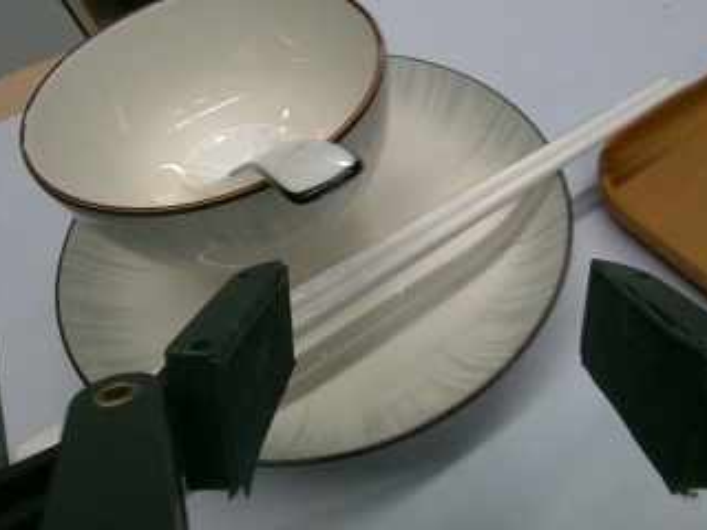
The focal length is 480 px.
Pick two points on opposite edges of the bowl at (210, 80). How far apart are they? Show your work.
True size ≈ 11.0 cm
Edge pixels: (20, 132), (378, 132)
Size in the image = 378 − 20 = 358 px
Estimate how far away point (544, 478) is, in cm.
14.3
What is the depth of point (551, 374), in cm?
16.0
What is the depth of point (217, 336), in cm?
6.9
